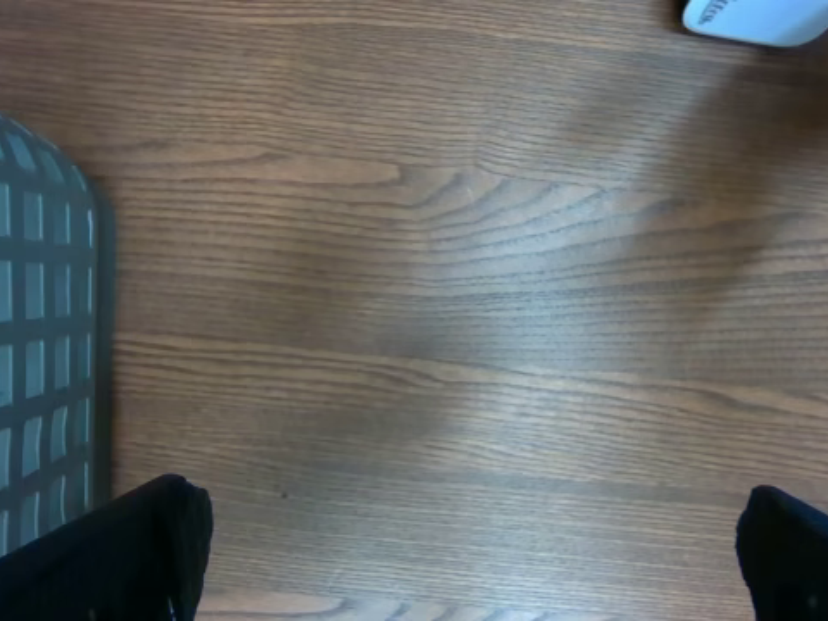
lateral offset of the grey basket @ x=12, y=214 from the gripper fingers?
196 mm to the left.
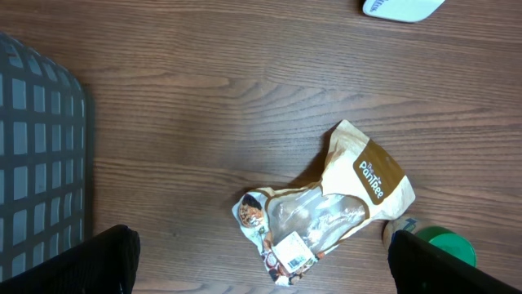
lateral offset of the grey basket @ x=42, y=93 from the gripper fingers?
195 mm to the left.
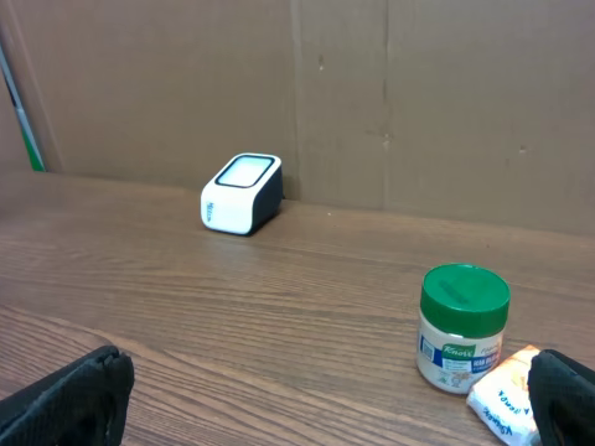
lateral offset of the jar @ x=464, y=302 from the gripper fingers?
90 mm to the right.
